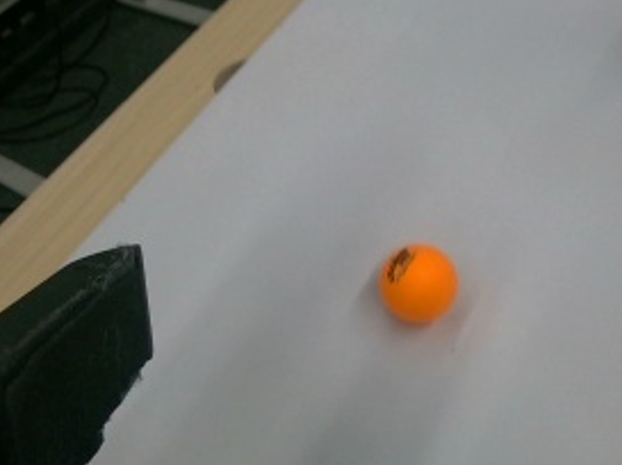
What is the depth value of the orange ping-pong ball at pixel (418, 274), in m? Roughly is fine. About 0.25m.
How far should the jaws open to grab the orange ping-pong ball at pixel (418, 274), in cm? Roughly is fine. About 4cm.
